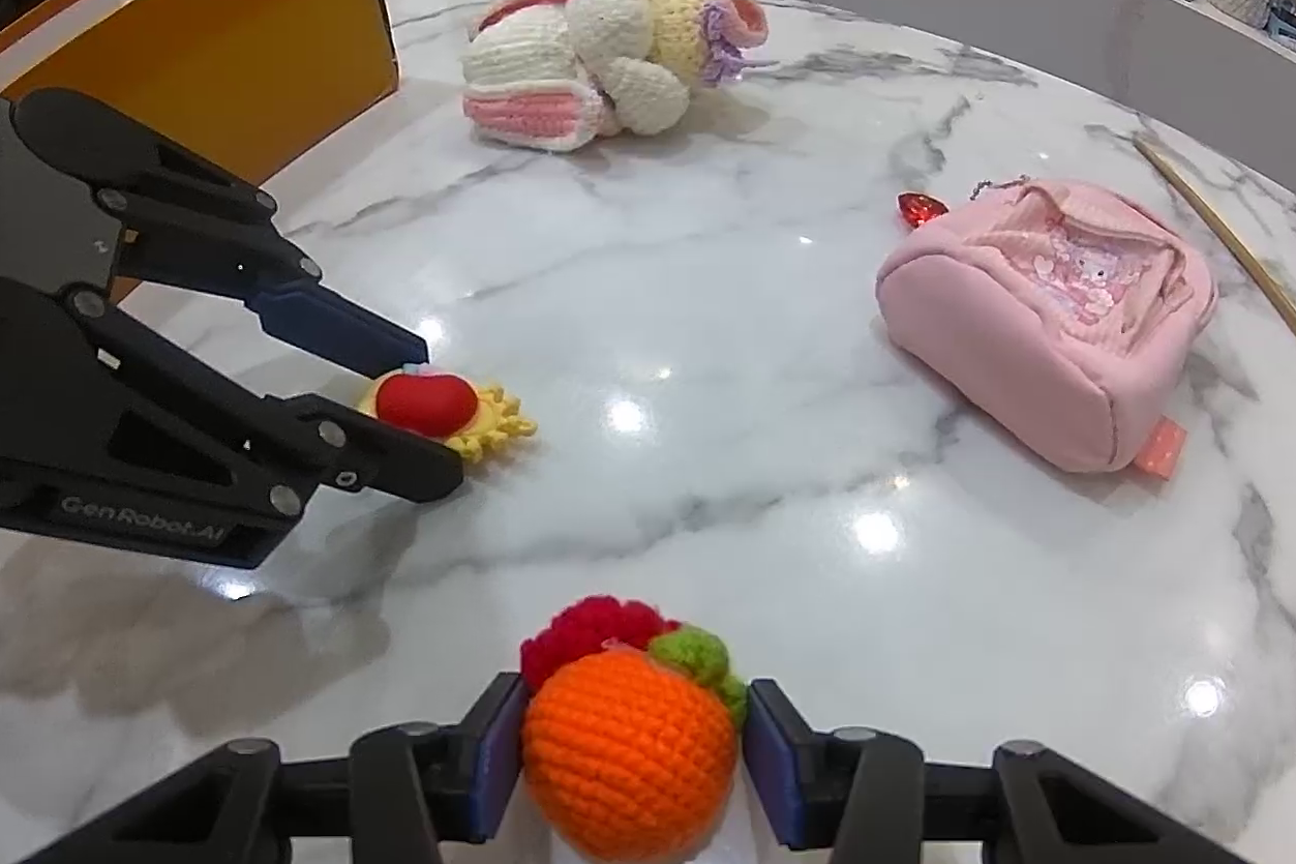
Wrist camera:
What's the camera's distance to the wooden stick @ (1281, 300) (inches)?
about 9.2 inches
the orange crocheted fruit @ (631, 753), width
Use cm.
about 3.7 centimetres
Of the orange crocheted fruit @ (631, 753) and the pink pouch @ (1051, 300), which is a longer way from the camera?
the pink pouch
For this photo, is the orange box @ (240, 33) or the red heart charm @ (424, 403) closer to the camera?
the red heart charm
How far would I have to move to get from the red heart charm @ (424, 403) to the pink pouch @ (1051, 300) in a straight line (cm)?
about 17.6 centimetres
